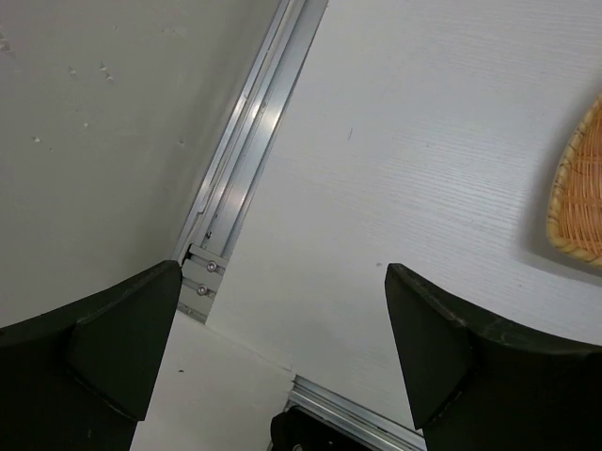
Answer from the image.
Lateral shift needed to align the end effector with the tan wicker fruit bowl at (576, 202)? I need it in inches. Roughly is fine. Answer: Right 9 in.
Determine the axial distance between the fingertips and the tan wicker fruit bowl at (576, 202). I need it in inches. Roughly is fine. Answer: 5 in.
